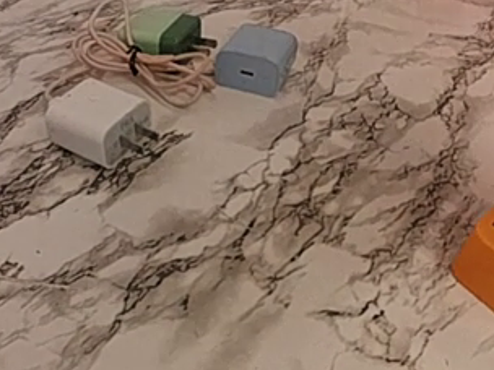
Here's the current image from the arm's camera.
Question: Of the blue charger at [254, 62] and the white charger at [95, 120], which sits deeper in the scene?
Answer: blue charger

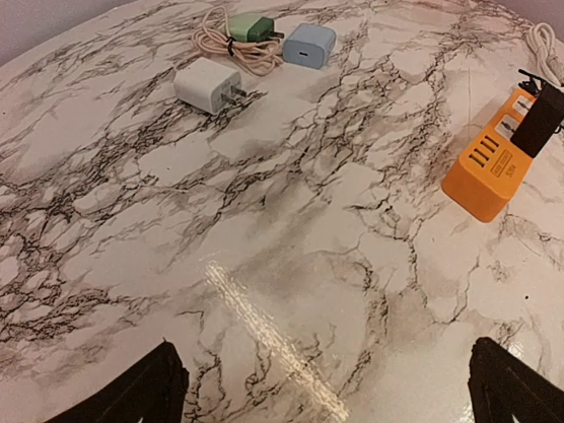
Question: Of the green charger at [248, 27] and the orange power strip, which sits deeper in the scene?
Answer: green charger

